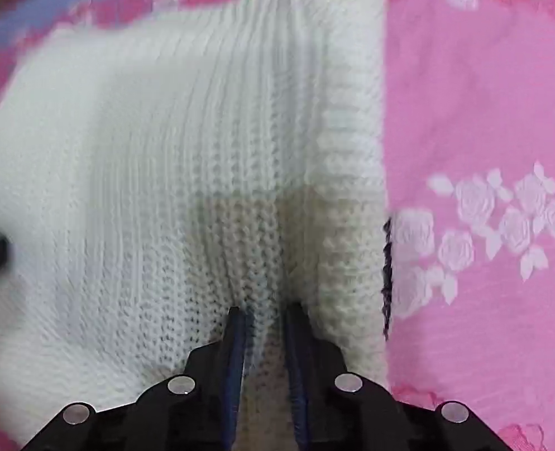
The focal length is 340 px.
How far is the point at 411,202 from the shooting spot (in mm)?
163

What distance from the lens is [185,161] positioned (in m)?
0.119

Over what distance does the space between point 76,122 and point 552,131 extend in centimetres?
27.8

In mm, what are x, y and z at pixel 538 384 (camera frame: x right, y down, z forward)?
(131, 77, 121)

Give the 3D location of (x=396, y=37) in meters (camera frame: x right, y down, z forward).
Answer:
(0.086, -0.134, 0.209)

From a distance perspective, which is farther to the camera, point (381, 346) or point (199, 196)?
point (199, 196)

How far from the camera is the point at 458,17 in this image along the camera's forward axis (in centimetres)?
21.4

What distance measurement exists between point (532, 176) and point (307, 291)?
159 mm

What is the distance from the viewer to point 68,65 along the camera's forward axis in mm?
146

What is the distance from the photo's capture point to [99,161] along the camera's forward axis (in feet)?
0.422

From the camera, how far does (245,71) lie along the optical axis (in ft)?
0.402

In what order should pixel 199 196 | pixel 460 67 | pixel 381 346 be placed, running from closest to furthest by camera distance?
pixel 381 346 → pixel 199 196 → pixel 460 67

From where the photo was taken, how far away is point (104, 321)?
118mm

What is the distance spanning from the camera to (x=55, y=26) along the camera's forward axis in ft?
0.970

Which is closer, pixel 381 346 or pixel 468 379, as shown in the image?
pixel 381 346

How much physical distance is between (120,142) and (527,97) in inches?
9.78

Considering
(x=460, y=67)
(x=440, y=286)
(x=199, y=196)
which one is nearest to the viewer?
(x=199, y=196)

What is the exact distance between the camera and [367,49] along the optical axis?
10.9 cm

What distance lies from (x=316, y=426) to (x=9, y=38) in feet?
1.835

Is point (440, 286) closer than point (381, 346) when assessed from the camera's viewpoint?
No

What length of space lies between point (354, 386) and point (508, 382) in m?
0.112

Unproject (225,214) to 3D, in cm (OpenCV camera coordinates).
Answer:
(-1.7, -0.4, 11.4)

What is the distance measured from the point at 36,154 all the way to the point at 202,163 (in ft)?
0.299
